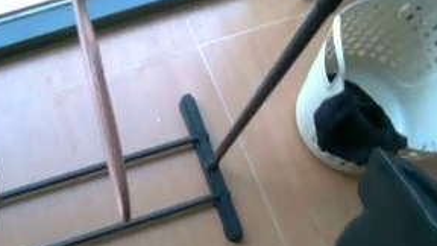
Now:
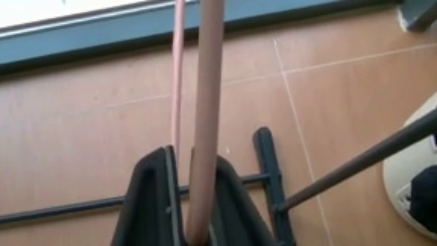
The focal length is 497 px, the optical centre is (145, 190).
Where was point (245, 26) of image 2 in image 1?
[159, 8]
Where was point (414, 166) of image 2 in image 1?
[314, 103]
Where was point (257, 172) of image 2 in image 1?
[186, 135]
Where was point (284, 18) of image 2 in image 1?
out of view
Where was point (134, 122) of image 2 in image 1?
[69, 106]
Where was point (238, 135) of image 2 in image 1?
[167, 105]
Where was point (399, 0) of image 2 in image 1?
out of view
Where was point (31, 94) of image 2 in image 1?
out of view
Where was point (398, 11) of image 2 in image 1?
out of view
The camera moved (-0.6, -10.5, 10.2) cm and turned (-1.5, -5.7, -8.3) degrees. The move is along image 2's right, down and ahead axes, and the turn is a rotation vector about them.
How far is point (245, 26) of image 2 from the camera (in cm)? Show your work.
Match in image 1: (159, 8)
Lens distortion: small
Without the rotation = (159, 8) rotated by (1.5, 5.7, 8.3) degrees = (237, -1)
Disparity in y = -1 - 26 = -27 px
Pixels from centre = -1 - 190 = -191 px
Depth = (focal length · move down - pixels from centre · move ahead) / disparity = (497 · (-10.5) - (-191) · 10.2) / (-27) = (-5218.5 - (-1948.2)) / (-27) = -3270.3 / (-27) = 121.1 cm
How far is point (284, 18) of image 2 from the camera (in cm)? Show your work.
Match in image 1: out of view, so can't triangulate
Depth by eye ≈ 124.6 cm
